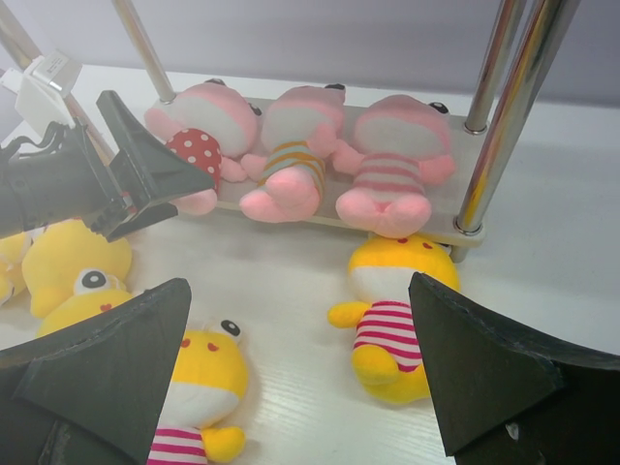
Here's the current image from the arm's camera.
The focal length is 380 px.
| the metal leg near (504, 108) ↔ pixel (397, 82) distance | 416mm |
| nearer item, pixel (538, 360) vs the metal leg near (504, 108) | Pixel (538, 360) |
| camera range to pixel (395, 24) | 580mm |
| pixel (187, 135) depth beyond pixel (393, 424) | 69mm |
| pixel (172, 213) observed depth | 437mm |
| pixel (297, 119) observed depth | 418mm |
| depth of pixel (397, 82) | 662mm |
